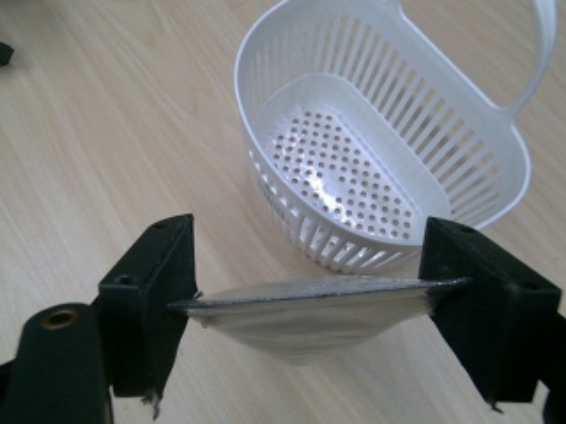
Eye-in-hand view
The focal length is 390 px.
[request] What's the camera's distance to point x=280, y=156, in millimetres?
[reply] 292 mm from the camera.
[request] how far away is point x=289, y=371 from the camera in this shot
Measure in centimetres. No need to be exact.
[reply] Approximately 24 cm.
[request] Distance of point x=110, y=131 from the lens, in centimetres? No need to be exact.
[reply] Maybe 29 cm.
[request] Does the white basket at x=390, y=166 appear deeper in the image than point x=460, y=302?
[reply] yes
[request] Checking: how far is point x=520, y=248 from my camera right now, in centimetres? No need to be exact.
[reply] Close to 28 cm.
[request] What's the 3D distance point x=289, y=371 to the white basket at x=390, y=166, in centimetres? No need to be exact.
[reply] Estimated: 16 cm.
